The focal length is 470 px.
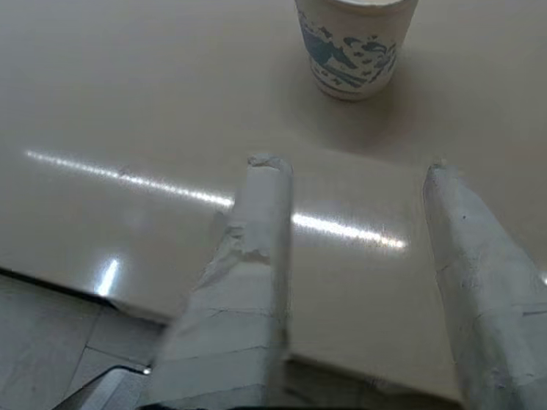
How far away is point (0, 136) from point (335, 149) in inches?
8.00

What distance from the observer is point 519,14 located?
287 mm

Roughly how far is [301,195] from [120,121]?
121mm

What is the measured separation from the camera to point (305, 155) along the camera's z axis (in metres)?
0.272

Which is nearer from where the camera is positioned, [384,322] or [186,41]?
[384,322]

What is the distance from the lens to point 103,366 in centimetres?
115.7

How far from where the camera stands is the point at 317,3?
0.207 metres

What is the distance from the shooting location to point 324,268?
0.812 ft

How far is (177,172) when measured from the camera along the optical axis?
28.0 centimetres

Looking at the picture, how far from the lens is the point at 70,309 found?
121.2 centimetres

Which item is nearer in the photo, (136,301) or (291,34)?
(136,301)

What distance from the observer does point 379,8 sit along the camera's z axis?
0.199m

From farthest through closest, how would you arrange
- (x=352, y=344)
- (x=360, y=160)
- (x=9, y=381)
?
(x=9, y=381), (x=360, y=160), (x=352, y=344)

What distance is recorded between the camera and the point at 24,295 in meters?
1.243

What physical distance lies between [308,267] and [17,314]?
3.920 feet

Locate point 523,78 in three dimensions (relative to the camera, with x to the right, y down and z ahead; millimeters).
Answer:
(149, -75, 271)

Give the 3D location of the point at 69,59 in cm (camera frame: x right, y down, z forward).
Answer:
(-13.0, -9.4, 32.0)

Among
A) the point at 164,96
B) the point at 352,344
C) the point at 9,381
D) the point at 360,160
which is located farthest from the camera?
the point at 9,381

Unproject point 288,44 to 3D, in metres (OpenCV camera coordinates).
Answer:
(0.010, -0.101, 0.302)

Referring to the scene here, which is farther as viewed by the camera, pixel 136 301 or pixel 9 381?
pixel 9 381

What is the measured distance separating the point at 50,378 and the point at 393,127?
116.5cm

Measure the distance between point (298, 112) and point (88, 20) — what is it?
160 millimetres
